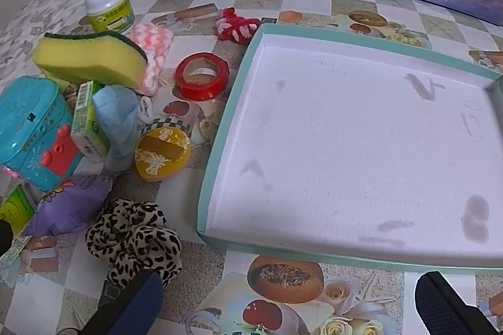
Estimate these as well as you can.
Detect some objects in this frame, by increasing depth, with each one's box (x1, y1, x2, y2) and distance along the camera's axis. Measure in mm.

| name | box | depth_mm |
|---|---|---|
| leopard print scrunchie | [86, 199, 182, 288] | 173 |
| yellow green sponge | [33, 31, 147, 89] | 186 |
| purple plastic packet | [21, 174, 113, 237] | 187 |
| light blue cloth | [92, 85, 140, 172] | 201 |
| green white small box | [71, 81, 109, 163] | 210 |
| yellow round container | [135, 126, 191, 181] | 231 |
| red tape roll | [175, 52, 229, 101] | 298 |

